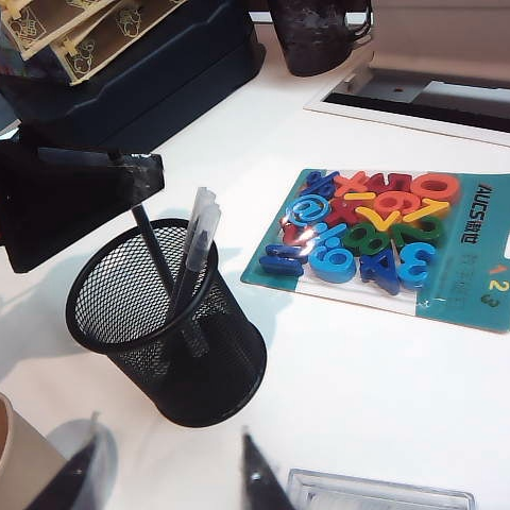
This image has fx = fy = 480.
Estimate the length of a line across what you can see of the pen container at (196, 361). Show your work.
Physical size ≈ 12.7 cm
Edges: (98, 252), (256, 387)
Size in pixels = √((256 − 98)² + (387 − 252)²) = 208 px
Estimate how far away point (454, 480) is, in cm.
22.9
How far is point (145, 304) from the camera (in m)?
0.31
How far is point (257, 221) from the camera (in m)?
0.41
